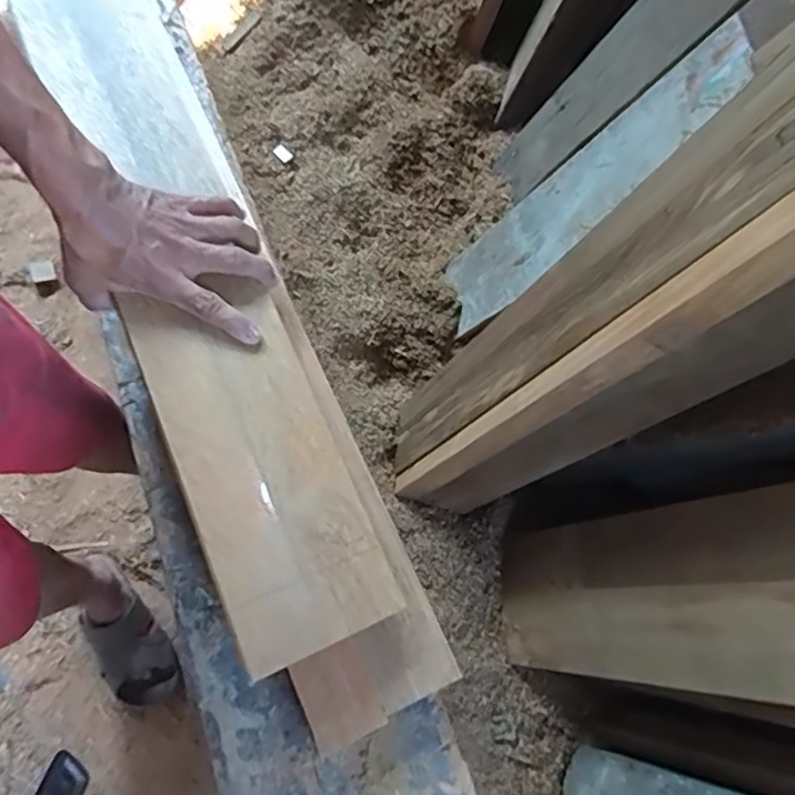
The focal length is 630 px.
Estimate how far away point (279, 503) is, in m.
0.476
